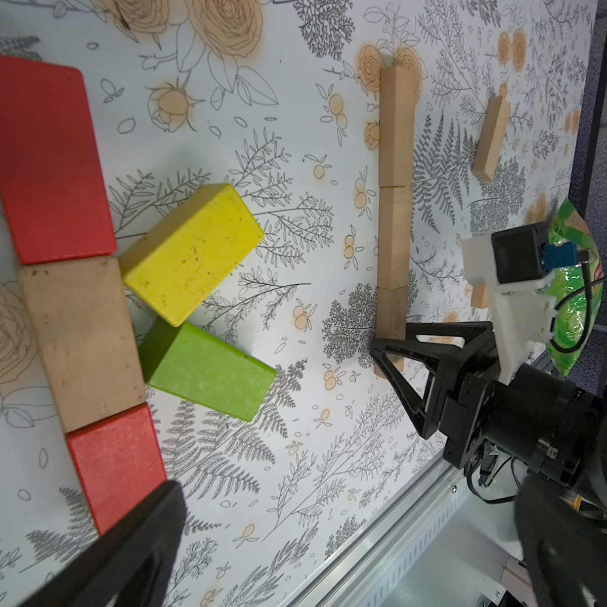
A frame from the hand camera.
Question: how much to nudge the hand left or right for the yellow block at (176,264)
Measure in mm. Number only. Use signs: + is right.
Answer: -71

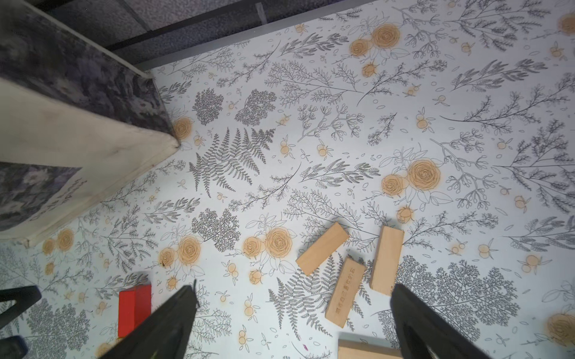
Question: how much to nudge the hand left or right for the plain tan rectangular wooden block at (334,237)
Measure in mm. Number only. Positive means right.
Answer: 57

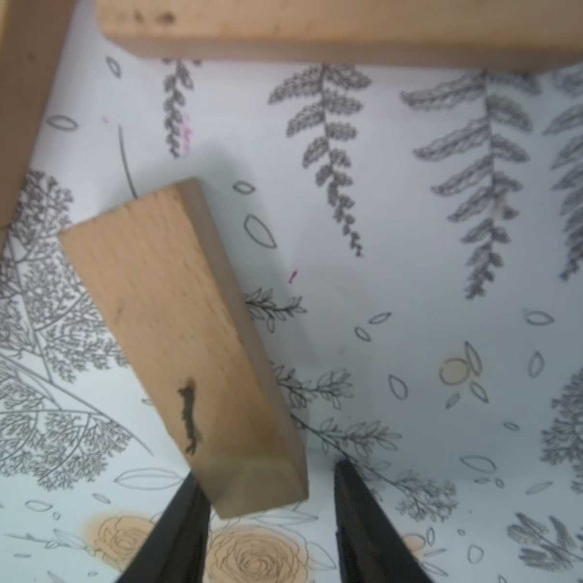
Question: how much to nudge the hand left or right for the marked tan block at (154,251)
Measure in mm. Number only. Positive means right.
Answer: -21

